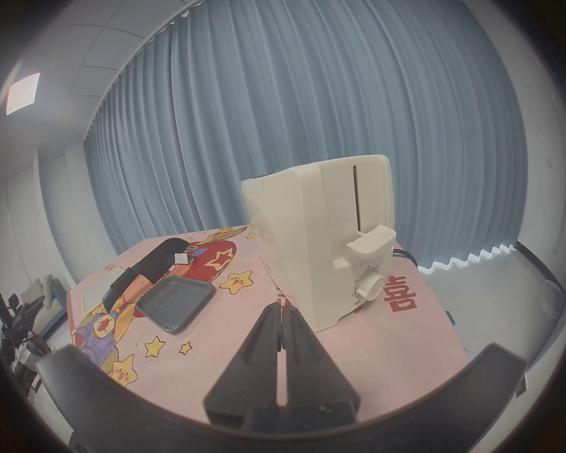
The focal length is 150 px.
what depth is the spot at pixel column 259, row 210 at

~0.158 m

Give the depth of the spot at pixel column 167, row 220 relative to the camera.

~1.349 m

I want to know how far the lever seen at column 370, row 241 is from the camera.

~0.112 m

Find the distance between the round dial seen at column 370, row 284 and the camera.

~0.123 m

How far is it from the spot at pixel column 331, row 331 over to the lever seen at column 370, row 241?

~0.102 m

